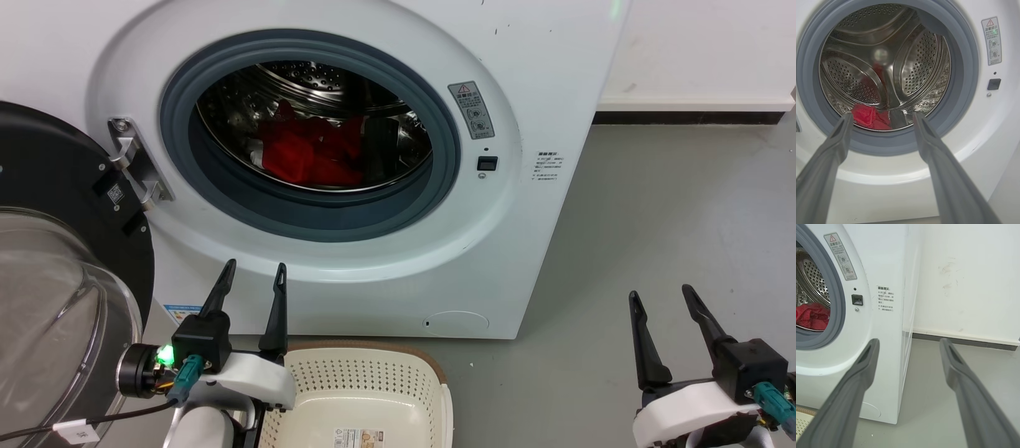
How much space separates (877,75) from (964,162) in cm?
46.8

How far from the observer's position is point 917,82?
72.3 centimetres

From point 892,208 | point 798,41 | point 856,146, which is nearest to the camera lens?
point 798,41

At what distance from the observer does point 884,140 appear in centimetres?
40.0

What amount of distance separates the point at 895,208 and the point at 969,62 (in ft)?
1.488

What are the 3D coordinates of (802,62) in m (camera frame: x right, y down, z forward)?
(-0.180, -0.086, 0.237)

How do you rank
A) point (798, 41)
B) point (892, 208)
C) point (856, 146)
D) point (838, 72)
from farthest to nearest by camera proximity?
1. point (838, 72)
2. point (892, 208)
3. point (856, 146)
4. point (798, 41)

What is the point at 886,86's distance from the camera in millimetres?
693

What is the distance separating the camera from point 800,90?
25.9 centimetres

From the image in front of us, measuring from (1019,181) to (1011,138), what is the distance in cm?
44.8

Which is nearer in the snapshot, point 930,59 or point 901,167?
point 901,167

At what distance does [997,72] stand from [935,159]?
30.6cm

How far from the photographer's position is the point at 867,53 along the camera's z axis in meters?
0.603

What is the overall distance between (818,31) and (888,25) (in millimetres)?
411

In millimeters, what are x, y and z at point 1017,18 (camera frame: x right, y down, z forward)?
(174, -150, 257)

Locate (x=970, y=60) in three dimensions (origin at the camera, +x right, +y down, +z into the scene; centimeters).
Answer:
(11.1, -9.4, 29.1)

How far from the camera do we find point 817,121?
29.7cm

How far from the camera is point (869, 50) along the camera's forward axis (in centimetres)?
59.8

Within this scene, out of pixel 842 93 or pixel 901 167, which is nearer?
pixel 901 167

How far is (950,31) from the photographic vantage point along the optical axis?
0.262 m

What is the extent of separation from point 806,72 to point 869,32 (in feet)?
1.304

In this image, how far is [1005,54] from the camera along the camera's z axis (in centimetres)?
29.9

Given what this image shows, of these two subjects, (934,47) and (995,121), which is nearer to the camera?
(995,121)
